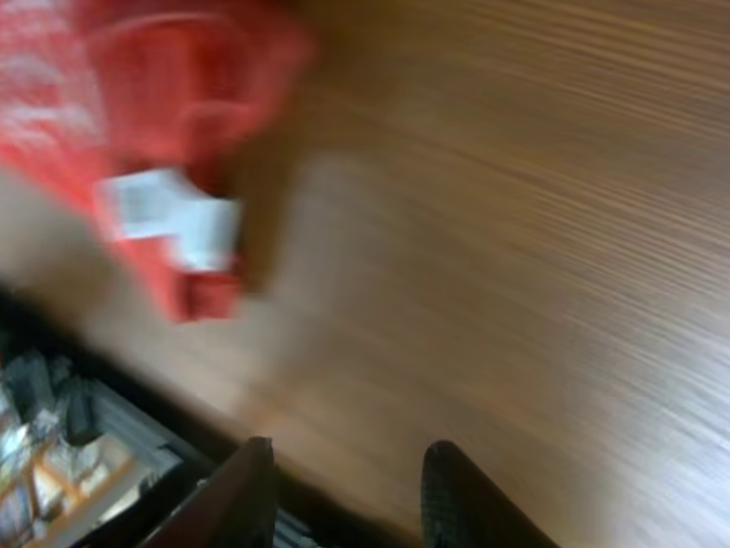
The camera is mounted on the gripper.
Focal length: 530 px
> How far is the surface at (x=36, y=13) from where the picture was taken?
Approximately 0.187 metres.
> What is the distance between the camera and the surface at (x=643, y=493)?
It's about 0.223 metres away.
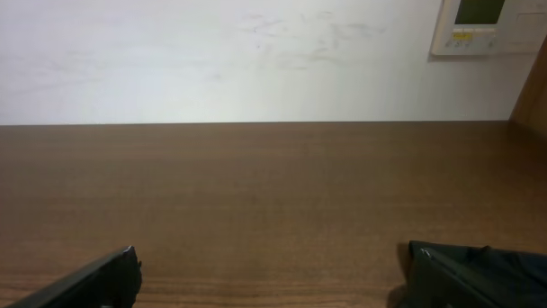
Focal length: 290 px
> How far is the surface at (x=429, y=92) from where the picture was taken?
Approximately 0.611 metres.
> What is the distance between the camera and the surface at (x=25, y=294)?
It's about 0.275 metres away.
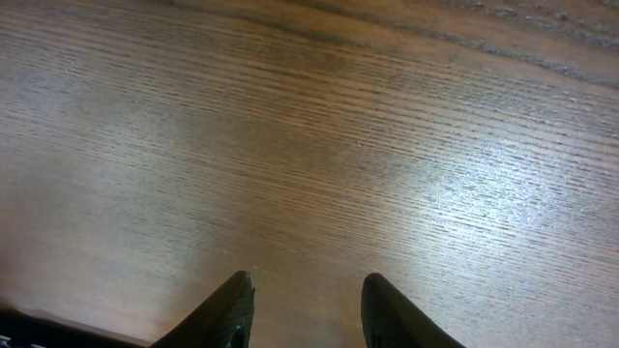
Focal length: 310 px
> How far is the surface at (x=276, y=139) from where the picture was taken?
Approximately 0.137 metres.
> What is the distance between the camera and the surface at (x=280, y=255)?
It's about 0.182 metres away.
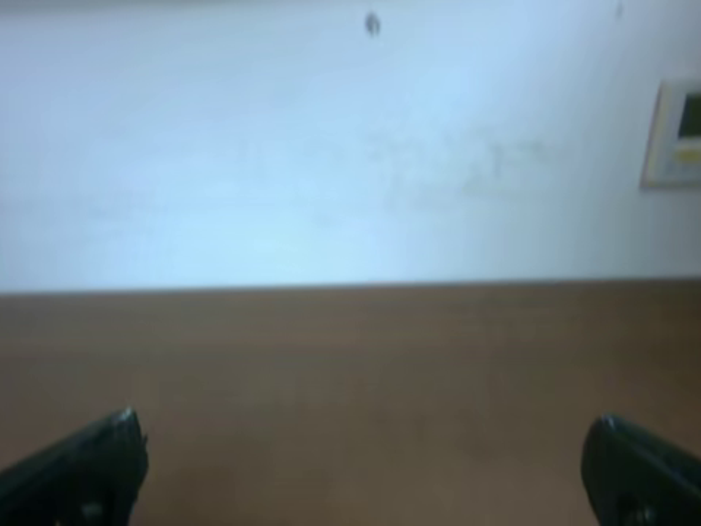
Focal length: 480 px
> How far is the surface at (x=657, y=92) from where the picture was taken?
Approximately 0.558 metres.
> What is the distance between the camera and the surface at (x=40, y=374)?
It's about 0.525 metres away.
